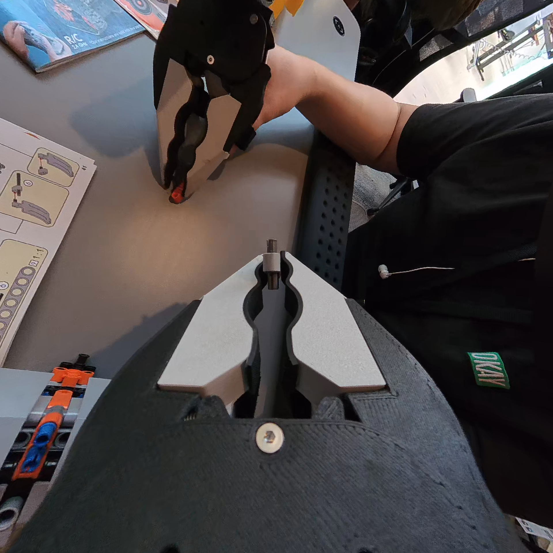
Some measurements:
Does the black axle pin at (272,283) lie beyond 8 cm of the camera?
yes
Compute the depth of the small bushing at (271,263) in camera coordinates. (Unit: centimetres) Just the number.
11.2
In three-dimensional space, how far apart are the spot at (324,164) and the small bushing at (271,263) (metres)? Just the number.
0.314
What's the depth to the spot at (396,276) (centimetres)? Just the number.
32.3
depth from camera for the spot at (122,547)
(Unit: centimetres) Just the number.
3.7
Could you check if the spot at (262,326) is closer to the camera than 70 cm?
yes
